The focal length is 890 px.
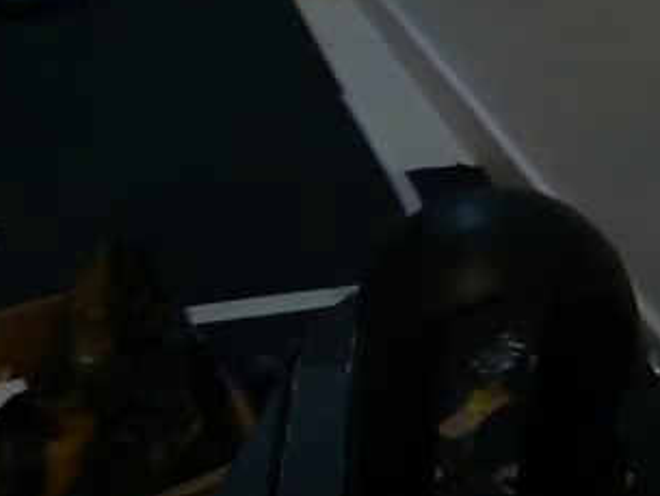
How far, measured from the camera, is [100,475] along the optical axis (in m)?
0.837

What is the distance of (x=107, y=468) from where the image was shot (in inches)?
32.91

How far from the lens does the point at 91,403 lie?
889 millimetres

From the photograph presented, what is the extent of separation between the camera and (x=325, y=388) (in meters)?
0.080

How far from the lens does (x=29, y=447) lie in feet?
2.921

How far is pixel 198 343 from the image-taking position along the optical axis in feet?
2.932

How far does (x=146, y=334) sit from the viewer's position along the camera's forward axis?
0.902 meters
